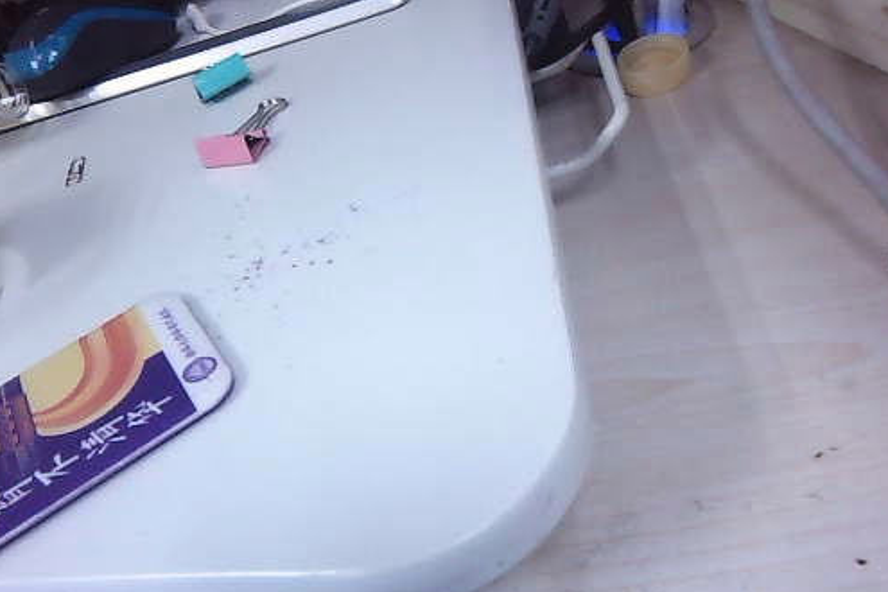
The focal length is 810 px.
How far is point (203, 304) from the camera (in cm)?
26.6
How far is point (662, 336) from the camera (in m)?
0.271
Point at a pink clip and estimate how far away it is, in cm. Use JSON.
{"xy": [234, 146], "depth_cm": 32.7}
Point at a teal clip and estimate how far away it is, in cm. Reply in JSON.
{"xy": [223, 78], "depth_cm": 38.1}
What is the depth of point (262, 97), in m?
0.374
